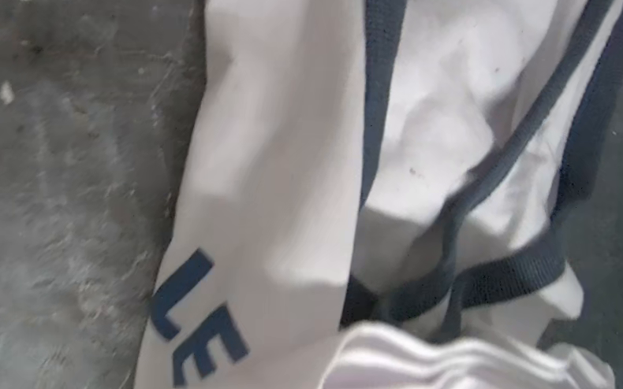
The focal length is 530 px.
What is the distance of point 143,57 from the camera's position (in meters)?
0.153

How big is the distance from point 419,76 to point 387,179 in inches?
1.38

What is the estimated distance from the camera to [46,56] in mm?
135

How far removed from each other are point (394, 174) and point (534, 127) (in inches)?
3.00

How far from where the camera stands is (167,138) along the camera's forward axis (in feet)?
0.522

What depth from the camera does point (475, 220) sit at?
0.803 feet

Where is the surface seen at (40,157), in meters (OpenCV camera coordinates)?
(-0.074, -0.011, 0.134)

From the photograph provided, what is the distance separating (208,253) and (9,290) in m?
0.059

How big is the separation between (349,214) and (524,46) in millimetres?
138

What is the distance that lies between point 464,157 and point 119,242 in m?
0.134

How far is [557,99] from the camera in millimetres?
272

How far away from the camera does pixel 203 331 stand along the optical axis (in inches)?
5.93

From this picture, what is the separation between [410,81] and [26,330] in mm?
152

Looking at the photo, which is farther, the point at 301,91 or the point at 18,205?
the point at 301,91

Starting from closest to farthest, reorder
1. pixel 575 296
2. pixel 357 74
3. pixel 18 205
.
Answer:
pixel 18 205
pixel 357 74
pixel 575 296

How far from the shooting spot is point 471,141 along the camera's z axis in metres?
0.224

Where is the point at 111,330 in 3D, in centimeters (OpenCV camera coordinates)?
(-6.0, 3.8, 15.0)

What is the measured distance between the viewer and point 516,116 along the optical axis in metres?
0.258

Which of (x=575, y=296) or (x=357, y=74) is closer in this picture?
(x=357, y=74)

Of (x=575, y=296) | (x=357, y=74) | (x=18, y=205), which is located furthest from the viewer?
(x=575, y=296)

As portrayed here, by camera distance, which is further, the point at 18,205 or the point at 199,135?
the point at 199,135

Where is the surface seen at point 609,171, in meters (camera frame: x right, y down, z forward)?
(0.137, -0.007, 0.313)

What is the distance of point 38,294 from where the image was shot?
0.135 meters
